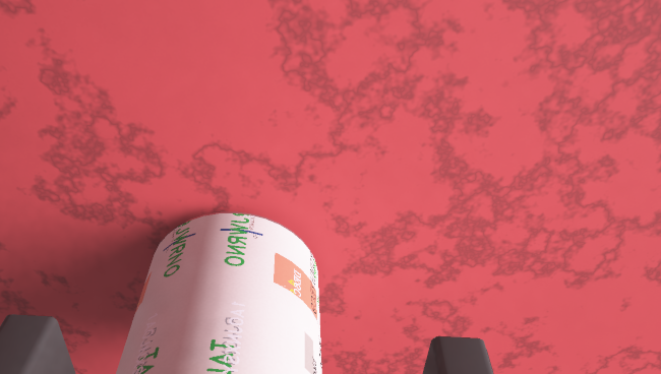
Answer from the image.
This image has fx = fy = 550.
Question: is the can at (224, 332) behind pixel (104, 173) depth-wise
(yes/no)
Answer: No.

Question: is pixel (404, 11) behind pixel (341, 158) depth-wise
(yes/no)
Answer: No.

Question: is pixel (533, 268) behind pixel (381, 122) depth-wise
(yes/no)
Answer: Yes.

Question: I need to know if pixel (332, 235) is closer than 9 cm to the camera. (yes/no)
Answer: No.

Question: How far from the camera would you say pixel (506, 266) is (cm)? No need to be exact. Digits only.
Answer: 23

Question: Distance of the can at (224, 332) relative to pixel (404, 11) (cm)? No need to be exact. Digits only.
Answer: 11

